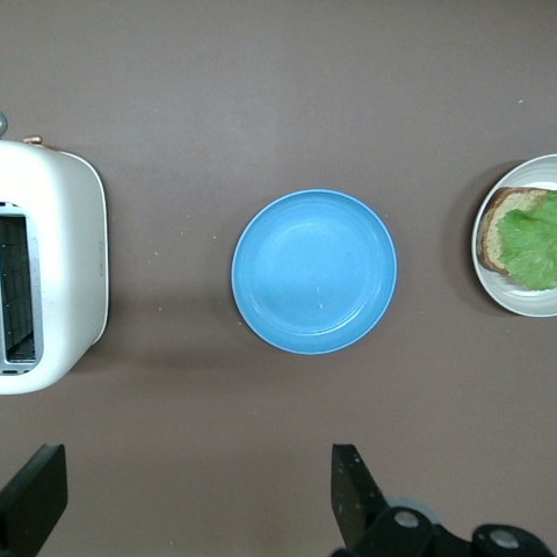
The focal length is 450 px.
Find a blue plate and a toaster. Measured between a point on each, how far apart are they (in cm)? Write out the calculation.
Blue plate: pixel (313, 260), depth ~ 54.9 cm
Toaster: pixel (30, 197), depth ~ 36.9 cm
Difference in the image plane ~ 27.0 cm
Depth difference = 54.9 - 36.9 = 18.0 cm
Distance = sqrt(difference in the image plane**2 + depth difference**2) = sqrt(27.0**2 + 18.0**2) = 32.4 cm
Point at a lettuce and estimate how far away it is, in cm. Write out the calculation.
Position in the image: (548, 240)
Edges: (545, 194), (554, 287)
Apparent size = sqrt((554 - 545)**2 + (287 - 194)**2) = 93 px
Actual size ~ 11.3 cm
Depth = focal length * actual size / apparent size = 450 * 11.3 / 93 = 54.7 cm
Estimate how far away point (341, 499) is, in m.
0.135
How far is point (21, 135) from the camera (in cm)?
51.2
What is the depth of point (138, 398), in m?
0.576
